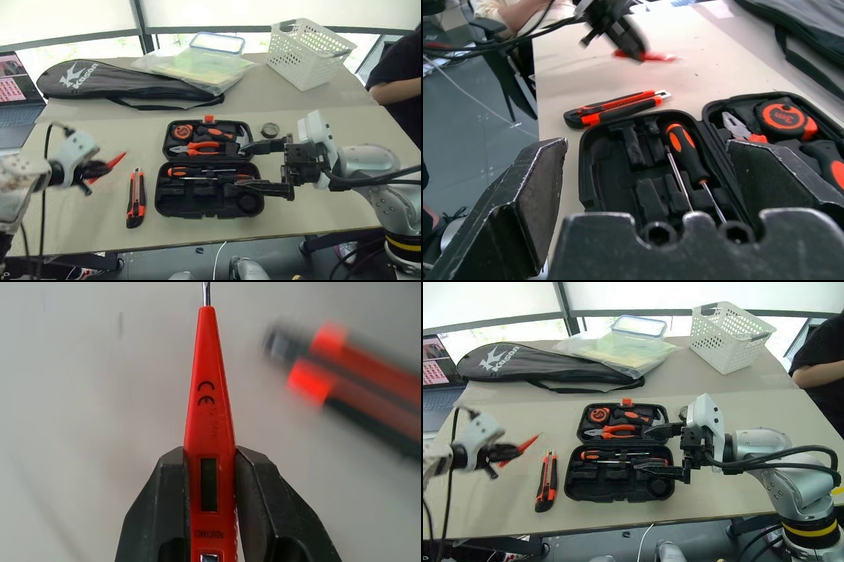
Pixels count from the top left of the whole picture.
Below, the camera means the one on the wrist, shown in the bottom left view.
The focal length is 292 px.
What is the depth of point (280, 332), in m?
0.128
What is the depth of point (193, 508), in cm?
9.0
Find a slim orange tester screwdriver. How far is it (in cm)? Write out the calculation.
Pixel: (208, 433)
Endpoints: (184, 438), (234, 436)
Size in pixels = sqrt((234 - 184)^2 + (438 - 436)^2) = 50 px
True size ≈ 1.6 cm
Distance from the camera = focal length * true size / size in pixels = 292 * 1.6 / 50 = 9.3 cm
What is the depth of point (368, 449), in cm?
11.6
